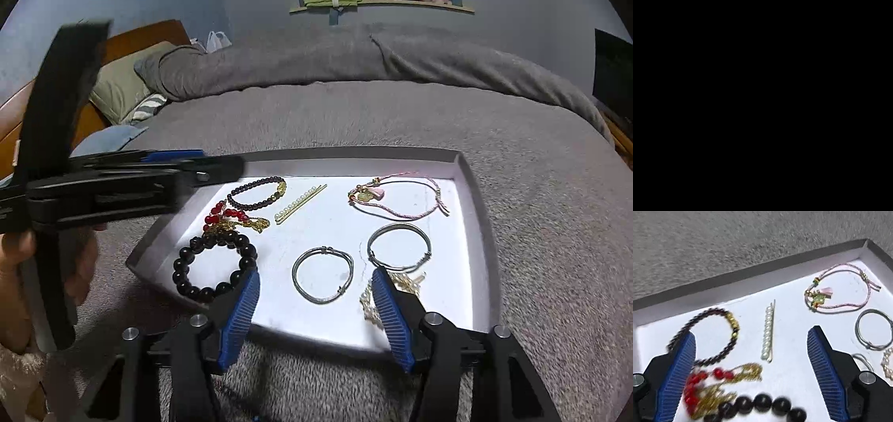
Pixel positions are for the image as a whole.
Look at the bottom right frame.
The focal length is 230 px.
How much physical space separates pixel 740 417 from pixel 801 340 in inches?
3.52

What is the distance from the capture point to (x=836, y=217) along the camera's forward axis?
1.169ft

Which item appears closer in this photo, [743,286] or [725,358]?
[725,358]

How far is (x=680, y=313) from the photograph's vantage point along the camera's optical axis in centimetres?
22.1

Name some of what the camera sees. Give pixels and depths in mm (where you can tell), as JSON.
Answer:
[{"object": "pearl hair pin", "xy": [768, 336], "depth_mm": 216}, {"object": "grey blanket", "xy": [638, 237], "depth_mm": 286}, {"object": "white tray", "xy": [737, 275], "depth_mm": 220}, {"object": "dark red bead bracelet", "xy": [711, 336]}]

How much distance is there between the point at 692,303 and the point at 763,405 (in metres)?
0.116

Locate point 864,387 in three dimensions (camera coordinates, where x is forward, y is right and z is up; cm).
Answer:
(7.6, 3.6, -2.7)

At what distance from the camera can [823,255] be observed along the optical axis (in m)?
0.251

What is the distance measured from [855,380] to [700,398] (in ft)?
0.435

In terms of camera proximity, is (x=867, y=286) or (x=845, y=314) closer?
(x=845, y=314)

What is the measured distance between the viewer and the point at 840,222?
1.136 feet

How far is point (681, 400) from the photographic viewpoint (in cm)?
17.5

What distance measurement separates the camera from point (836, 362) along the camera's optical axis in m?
0.093

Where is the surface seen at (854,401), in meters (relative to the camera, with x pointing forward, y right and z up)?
(0.075, 0.032, -0.031)

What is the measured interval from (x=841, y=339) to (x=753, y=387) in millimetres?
95

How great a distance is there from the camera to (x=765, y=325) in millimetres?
224

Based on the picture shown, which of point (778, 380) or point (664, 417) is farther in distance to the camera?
point (778, 380)

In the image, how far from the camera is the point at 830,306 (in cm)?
22.9
